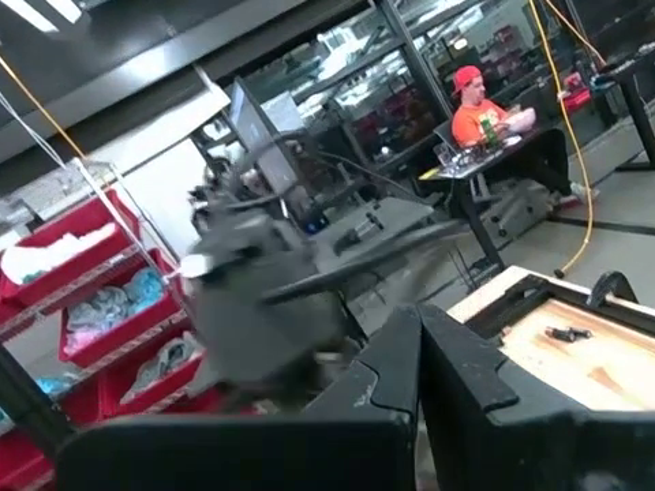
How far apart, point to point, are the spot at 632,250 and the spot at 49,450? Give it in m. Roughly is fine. 2.6
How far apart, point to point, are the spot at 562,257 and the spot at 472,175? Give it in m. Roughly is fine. 0.8
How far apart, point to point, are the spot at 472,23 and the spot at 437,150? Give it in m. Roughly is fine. 1.6
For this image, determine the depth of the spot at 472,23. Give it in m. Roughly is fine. 3.8
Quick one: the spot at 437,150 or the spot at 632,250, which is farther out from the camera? spot at 437,150
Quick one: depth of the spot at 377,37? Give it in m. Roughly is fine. 3.9
